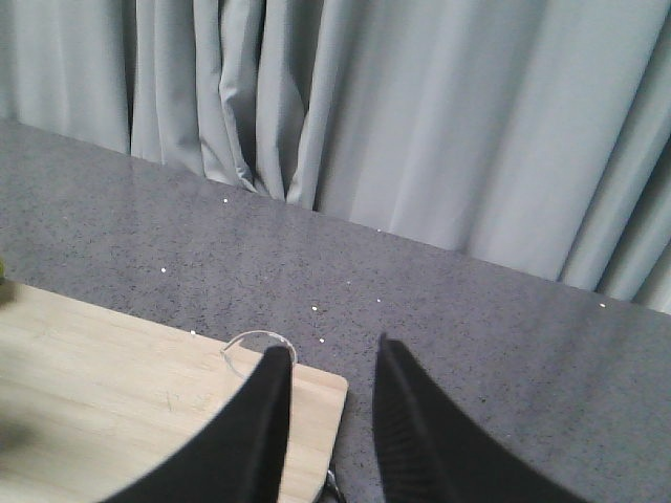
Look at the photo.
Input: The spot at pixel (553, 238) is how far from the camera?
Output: 655 mm.
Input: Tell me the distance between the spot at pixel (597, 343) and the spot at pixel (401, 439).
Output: 563 mm.
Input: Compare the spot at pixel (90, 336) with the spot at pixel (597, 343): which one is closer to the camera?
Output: The spot at pixel (90, 336).
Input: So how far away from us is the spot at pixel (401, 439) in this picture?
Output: 93 mm.
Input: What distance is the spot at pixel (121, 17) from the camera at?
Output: 688 mm.
